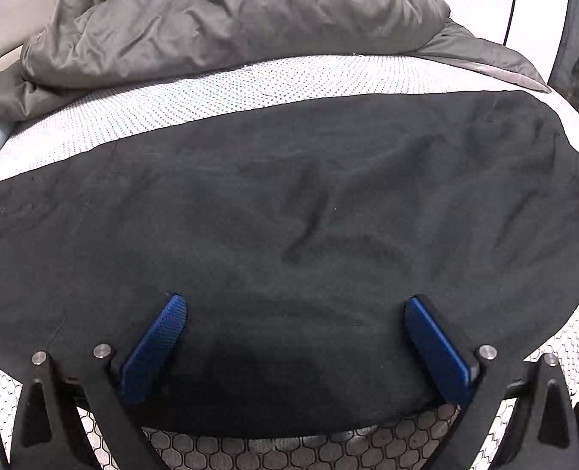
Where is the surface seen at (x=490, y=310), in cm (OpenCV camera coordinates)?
(11.6, 4.5, 11.4)

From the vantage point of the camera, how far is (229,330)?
0.117 metres

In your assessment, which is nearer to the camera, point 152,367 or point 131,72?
point 152,367

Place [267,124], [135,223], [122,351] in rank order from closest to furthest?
[122,351]
[135,223]
[267,124]

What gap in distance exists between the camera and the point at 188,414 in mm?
95

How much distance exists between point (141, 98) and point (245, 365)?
16.60 inches

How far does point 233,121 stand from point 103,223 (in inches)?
5.29

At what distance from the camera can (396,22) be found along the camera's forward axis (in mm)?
350

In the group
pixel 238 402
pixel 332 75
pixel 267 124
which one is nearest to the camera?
pixel 238 402

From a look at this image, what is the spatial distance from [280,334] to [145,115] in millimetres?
332

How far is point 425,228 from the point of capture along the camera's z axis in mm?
142

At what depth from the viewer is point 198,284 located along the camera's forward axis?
12.4 cm

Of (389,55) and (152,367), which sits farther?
(389,55)

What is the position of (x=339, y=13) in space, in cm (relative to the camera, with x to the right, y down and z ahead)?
(9.0, -40.0, 34.1)

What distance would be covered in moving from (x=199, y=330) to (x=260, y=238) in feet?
0.188

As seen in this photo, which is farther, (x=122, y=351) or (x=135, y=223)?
(x=135, y=223)

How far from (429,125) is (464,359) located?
0.211 m

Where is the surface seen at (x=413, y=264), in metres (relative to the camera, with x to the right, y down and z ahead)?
(0.069, 0.016, 0.134)

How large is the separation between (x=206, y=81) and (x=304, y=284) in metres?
0.389

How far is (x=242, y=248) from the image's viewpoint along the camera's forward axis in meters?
0.135

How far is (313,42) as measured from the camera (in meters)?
0.390

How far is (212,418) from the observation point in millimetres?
96

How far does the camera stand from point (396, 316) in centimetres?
11.9
